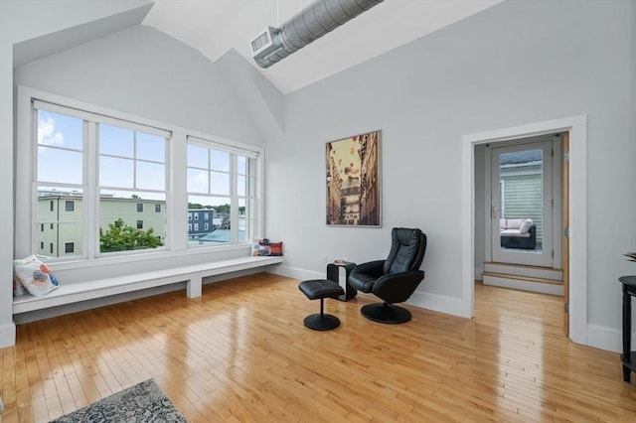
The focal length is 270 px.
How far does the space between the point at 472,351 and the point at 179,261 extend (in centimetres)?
423

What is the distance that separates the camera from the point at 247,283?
4.91 meters

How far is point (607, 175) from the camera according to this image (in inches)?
97.2

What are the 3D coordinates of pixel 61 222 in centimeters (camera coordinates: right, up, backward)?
(-327, -15, -339)

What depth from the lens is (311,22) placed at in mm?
2752

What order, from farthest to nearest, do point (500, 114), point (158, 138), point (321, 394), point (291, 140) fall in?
1. point (291, 140)
2. point (158, 138)
3. point (500, 114)
4. point (321, 394)

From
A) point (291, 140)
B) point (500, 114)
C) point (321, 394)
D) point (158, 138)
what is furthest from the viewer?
point (291, 140)

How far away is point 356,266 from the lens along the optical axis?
12.6 ft

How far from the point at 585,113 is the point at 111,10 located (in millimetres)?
5165

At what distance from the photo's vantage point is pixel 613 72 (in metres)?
2.45

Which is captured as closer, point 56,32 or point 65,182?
point 56,32

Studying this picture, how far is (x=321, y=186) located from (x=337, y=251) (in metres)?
1.20

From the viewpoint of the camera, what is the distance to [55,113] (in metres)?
3.33

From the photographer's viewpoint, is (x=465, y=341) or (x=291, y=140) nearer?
(x=465, y=341)

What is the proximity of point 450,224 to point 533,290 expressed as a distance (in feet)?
7.55

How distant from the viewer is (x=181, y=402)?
179 centimetres

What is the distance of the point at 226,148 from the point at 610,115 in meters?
5.23

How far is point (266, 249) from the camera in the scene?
17.6ft

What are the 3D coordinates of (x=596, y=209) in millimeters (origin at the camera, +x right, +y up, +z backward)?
(2642, 24, -2521)

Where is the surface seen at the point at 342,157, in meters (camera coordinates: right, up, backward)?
(0.41, 0.90, -4.43)

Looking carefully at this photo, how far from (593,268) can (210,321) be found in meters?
4.04

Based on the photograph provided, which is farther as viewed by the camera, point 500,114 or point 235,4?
point 235,4

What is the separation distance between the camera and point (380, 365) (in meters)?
2.21
